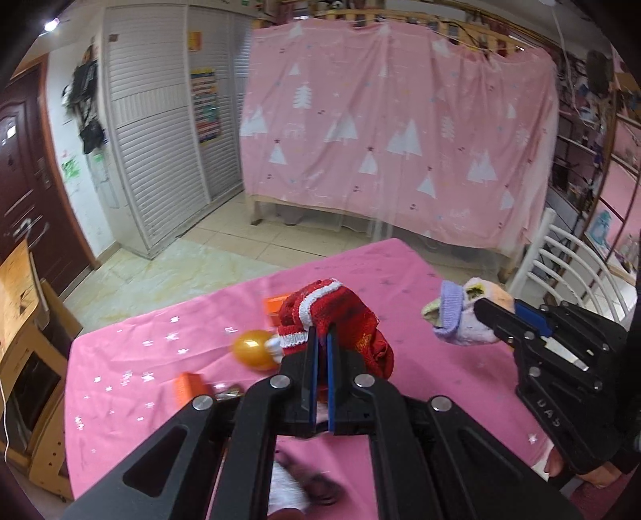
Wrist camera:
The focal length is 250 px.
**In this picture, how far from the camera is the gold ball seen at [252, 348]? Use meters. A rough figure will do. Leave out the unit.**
0.22

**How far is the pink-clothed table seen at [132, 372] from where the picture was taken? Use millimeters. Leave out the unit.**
213

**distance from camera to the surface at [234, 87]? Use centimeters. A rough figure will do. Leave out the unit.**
177

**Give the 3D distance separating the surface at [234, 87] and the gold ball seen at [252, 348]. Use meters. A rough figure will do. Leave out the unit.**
2.55

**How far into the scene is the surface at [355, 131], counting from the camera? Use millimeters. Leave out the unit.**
1260

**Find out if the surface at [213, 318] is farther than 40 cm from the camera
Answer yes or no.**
No

